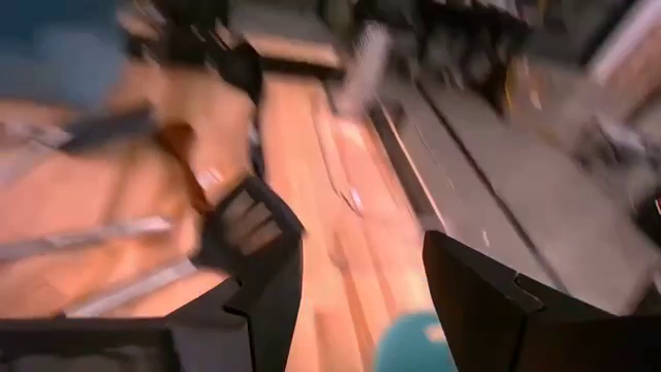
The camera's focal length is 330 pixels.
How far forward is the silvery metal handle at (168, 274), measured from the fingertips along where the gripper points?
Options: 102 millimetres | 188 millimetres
188 millimetres
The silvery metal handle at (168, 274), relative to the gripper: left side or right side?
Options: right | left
left
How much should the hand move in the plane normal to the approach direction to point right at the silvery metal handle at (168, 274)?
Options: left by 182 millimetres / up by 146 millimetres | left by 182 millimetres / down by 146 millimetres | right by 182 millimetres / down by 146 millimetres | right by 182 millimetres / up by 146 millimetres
left by 182 millimetres / down by 146 millimetres
